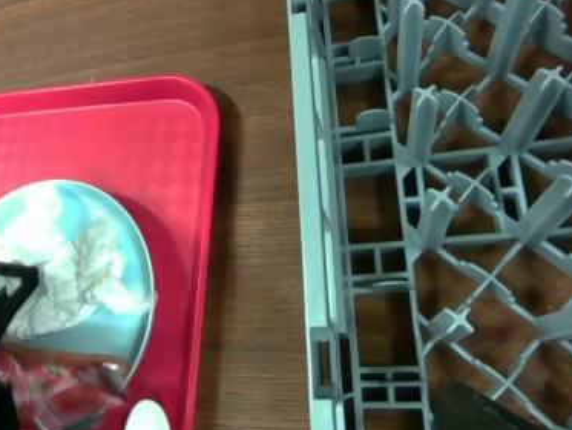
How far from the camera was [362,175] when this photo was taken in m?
0.330

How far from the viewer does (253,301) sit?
1.070ft

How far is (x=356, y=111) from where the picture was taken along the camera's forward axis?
34.5 cm

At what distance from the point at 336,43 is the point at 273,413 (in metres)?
0.253

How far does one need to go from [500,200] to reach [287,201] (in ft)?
0.417

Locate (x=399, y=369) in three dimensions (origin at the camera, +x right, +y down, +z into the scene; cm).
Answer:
(6.1, 8.5, 28.3)

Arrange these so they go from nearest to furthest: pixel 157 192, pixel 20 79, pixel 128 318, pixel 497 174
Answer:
1. pixel 497 174
2. pixel 128 318
3. pixel 157 192
4. pixel 20 79

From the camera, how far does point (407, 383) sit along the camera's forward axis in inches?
10.71

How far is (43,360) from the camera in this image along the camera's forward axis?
0.317 metres

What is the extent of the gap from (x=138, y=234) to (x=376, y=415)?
18.8 centimetres

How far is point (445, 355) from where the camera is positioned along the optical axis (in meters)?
0.291

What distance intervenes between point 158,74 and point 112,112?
0.159 feet

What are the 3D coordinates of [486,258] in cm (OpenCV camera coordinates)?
(11.3, 2.5, 30.0)

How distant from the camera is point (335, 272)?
246 mm

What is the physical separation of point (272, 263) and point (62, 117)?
222mm

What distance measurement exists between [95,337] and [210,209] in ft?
0.387

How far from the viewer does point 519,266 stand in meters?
0.300

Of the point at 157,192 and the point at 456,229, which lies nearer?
the point at 456,229

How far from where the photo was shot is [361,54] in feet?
1.101

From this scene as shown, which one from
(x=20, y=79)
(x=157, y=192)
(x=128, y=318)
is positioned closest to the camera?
(x=128, y=318)

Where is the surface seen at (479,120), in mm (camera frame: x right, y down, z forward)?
(110, -54, 304)

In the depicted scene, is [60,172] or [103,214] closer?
[103,214]

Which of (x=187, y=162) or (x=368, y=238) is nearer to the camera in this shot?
(x=368, y=238)
